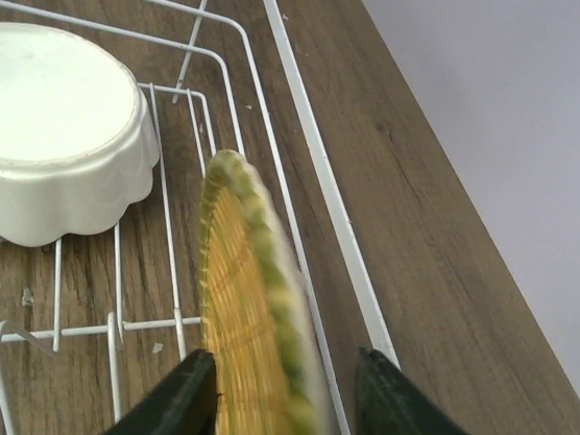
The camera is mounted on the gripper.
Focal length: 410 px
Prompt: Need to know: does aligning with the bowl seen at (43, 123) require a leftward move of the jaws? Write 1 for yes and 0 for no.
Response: 1

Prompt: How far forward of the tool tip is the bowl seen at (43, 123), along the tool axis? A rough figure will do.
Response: 0.13 m

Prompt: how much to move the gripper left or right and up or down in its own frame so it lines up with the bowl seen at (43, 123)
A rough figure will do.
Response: 0.12 m left and 0.03 m up

